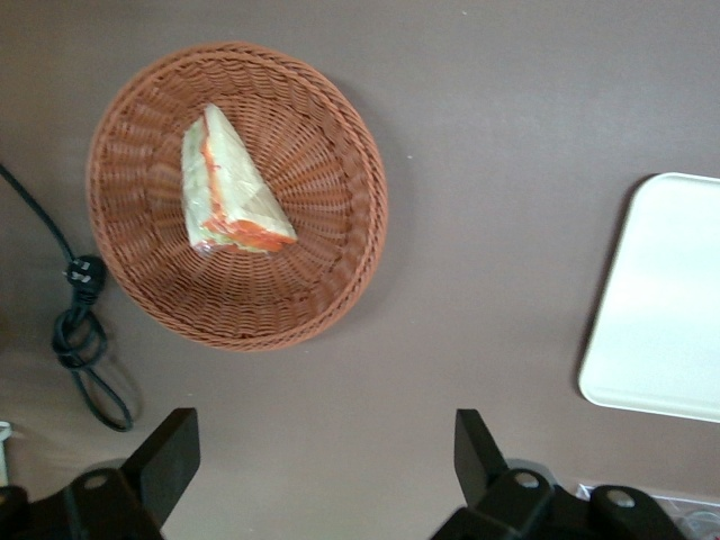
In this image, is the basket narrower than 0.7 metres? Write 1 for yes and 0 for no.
1
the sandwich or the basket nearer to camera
The sandwich is closest.
